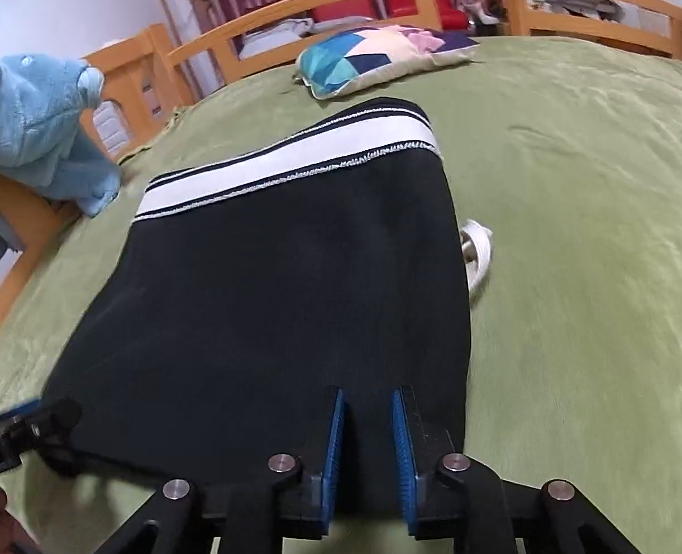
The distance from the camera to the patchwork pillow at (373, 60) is 534 mm.
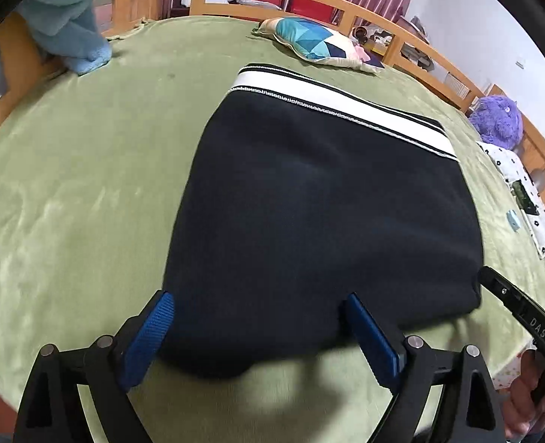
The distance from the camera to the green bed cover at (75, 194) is 155 mm.
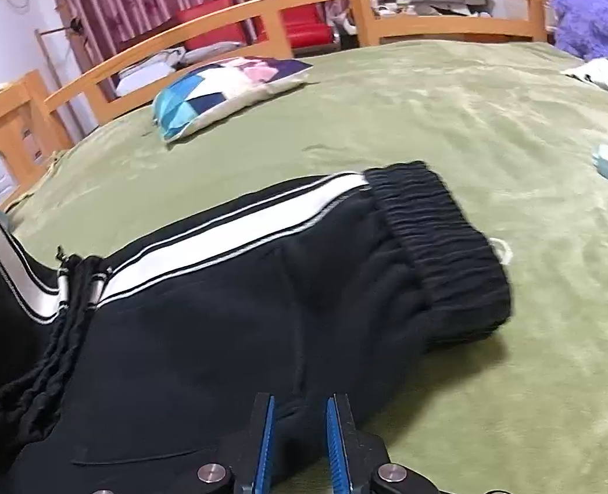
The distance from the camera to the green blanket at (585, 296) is 197 mm.
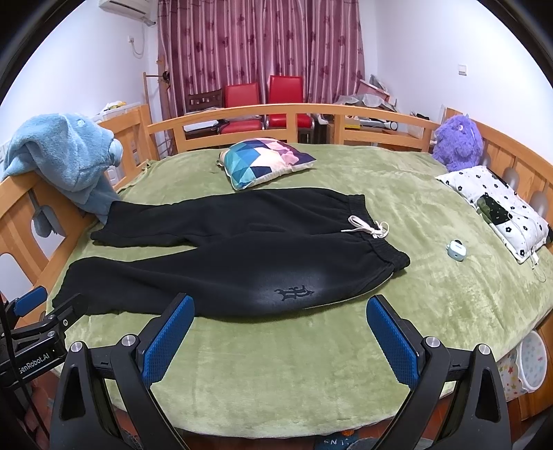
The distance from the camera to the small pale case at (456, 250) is 444 mm.
